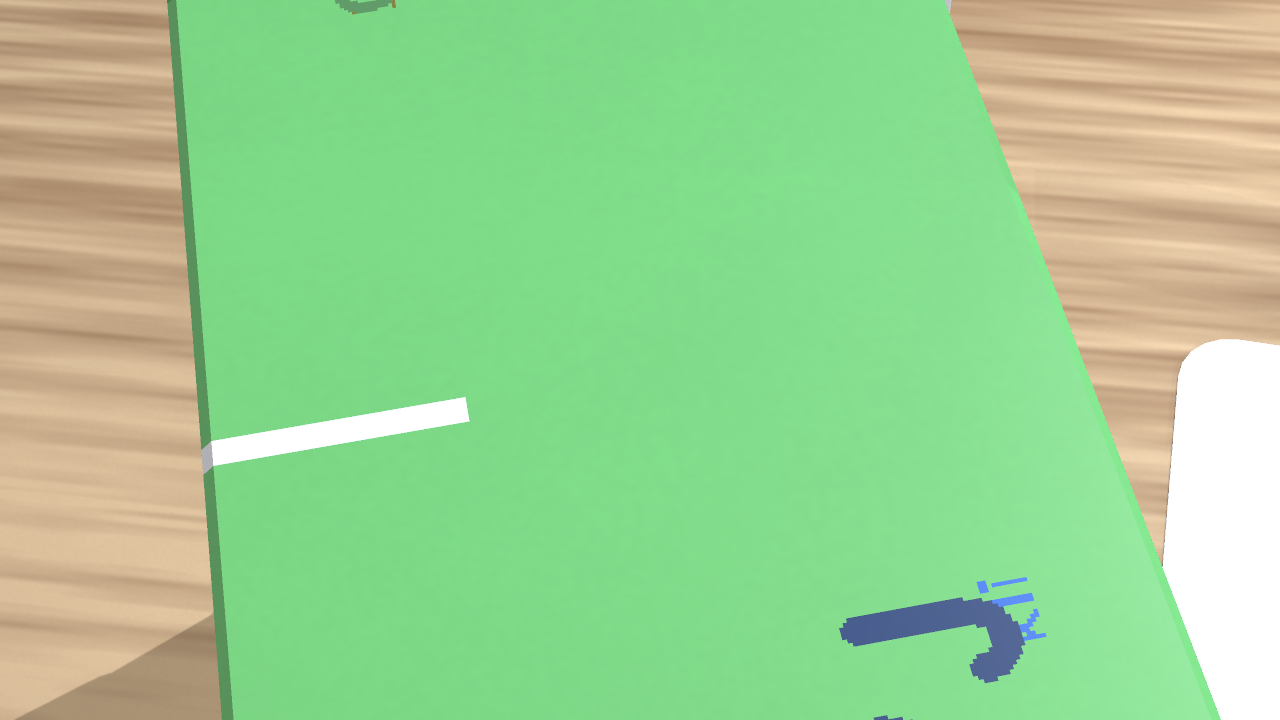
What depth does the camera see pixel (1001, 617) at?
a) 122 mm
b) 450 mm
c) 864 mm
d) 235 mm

a) 122 mm

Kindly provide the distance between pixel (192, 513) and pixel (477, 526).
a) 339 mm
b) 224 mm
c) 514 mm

a) 339 mm

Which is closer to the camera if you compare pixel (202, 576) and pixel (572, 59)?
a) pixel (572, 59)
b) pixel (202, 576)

a) pixel (572, 59)

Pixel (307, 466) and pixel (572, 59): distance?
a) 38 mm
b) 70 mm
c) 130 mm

a) 38 mm

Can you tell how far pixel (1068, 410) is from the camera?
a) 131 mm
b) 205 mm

a) 131 mm

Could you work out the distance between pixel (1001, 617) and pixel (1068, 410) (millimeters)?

16 mm

